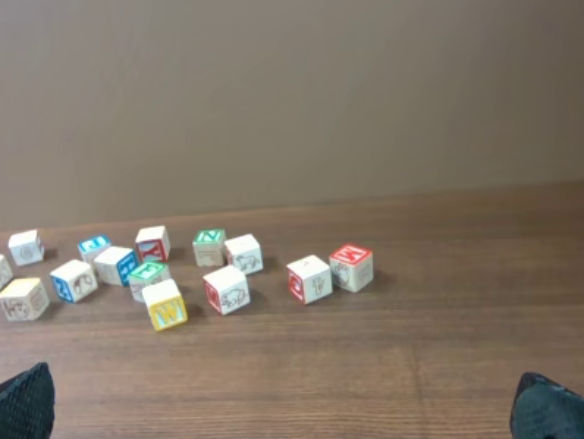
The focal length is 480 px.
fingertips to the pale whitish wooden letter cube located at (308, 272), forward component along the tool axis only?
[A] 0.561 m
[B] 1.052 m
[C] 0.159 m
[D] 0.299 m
D
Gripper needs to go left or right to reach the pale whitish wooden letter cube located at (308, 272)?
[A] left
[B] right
B
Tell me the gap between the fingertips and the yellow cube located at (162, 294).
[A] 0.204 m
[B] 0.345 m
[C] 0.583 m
B
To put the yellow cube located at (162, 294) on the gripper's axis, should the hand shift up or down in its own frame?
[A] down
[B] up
A
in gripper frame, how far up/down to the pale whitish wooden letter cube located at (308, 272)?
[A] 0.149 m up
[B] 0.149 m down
B
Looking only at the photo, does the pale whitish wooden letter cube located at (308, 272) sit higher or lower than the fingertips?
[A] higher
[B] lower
A
